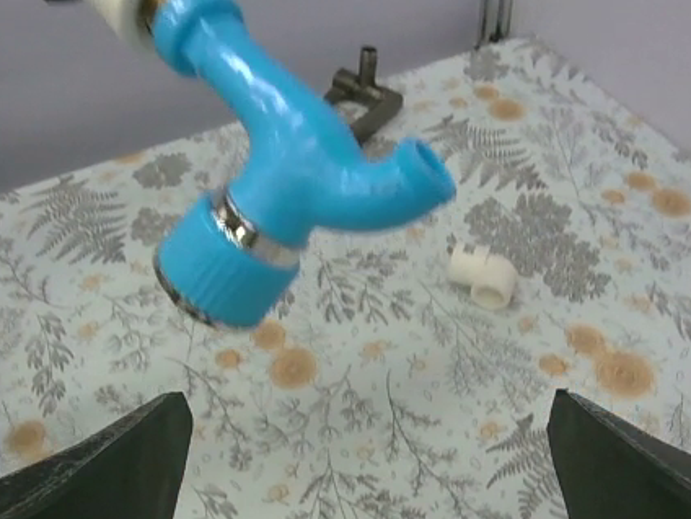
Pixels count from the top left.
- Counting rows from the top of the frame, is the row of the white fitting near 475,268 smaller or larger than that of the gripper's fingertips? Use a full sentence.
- The row number is smaller for the white fitting near 475,268.
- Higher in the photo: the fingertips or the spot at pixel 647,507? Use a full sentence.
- The fingertips are higher in the photo.
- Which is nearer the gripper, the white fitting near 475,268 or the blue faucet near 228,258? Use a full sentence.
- Out of the blue faucet and the white fitting near 475,268, the TCP is closer to the blue faucet.
